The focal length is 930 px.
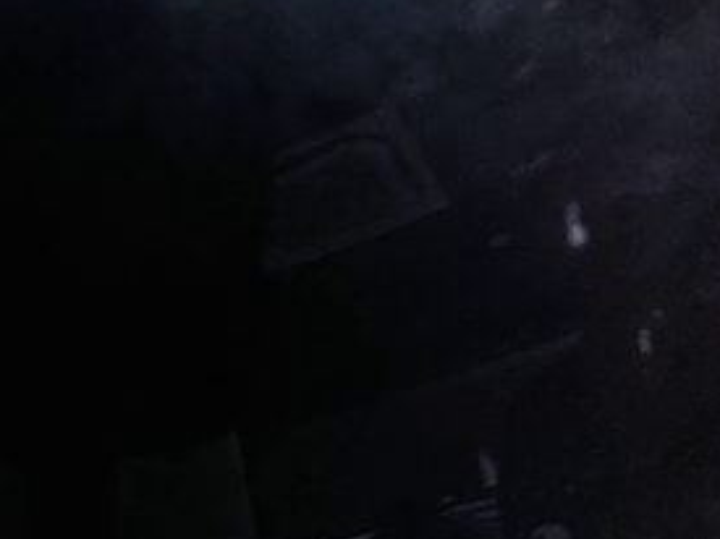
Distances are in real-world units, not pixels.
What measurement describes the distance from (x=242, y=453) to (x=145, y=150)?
0.062 feet

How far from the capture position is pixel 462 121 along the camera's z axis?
0.177 feet

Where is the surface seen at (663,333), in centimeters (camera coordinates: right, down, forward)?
(2.0, 0.4, 5.9)

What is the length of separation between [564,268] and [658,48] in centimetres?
1.5

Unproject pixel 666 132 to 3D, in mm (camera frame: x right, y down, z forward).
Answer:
(20, -9, 57)

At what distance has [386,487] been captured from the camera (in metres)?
0.057

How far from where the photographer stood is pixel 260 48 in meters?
0.051

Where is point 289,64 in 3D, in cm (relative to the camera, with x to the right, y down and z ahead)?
(-0.4, -1.2, 5.2)

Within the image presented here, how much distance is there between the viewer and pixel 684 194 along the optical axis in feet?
0.190

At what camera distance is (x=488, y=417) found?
0.188 ft

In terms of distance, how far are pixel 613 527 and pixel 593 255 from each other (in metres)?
0.019

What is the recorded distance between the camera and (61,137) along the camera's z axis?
50mm

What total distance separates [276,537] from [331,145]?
2.4cm

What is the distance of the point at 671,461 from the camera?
0.061 metres

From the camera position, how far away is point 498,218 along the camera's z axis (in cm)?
5.5

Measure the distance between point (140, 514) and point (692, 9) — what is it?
4.7cm

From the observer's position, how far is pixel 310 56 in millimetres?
52
